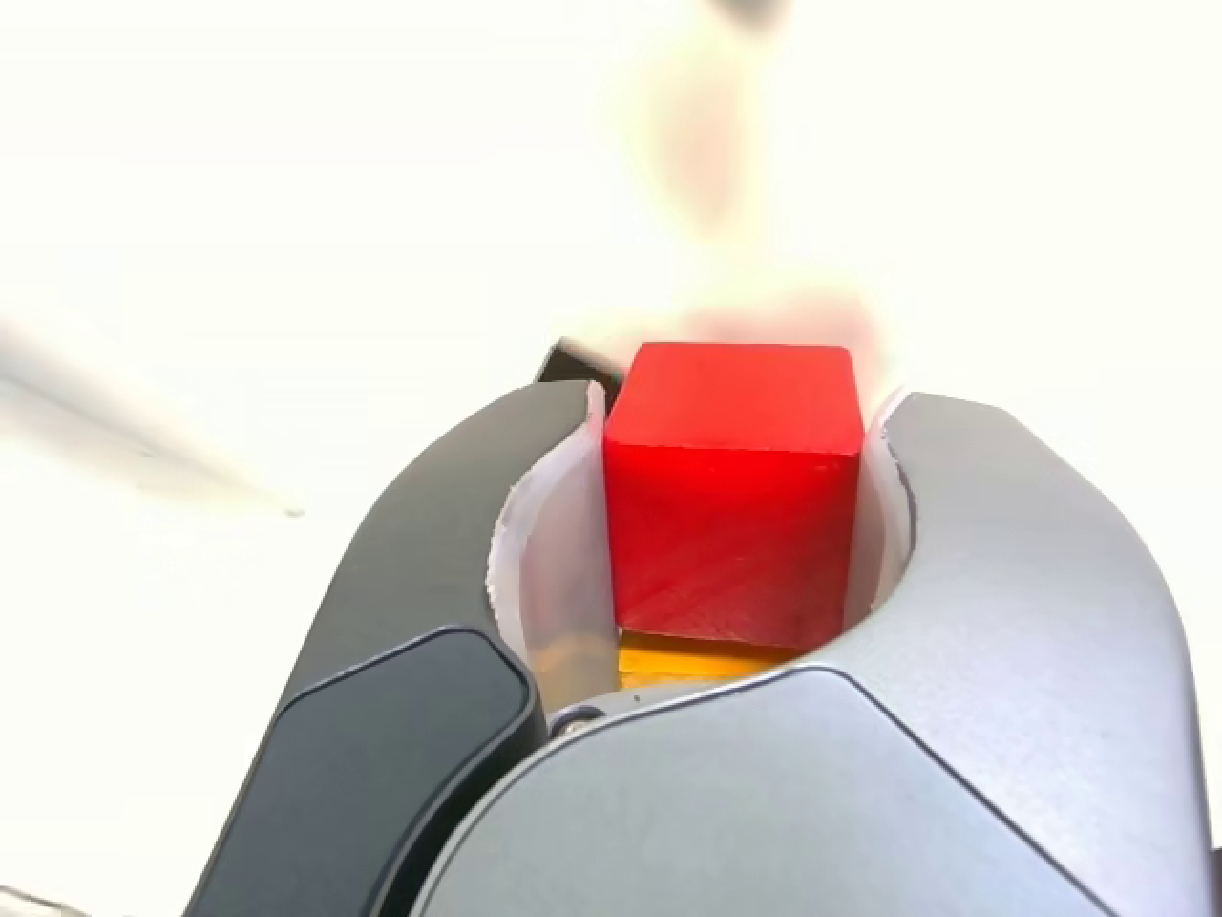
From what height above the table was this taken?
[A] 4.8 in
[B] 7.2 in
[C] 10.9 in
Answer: [B] 7.2 in
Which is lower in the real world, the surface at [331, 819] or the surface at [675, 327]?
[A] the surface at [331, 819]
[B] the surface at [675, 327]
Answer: [B] the surface at [675, 327]
